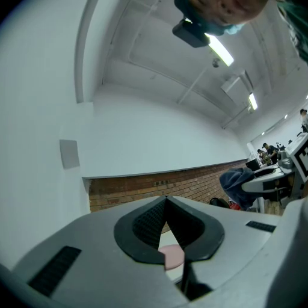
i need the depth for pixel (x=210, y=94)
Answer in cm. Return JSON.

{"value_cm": 193.5}

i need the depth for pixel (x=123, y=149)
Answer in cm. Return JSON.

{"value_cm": 94.4}

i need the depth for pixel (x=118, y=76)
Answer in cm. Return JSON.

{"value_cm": 134.1}

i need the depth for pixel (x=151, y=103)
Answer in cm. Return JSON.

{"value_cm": 158.5}

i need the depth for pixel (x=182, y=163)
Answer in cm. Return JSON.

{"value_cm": 118.3}

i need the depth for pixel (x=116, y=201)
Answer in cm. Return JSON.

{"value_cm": 82.4}

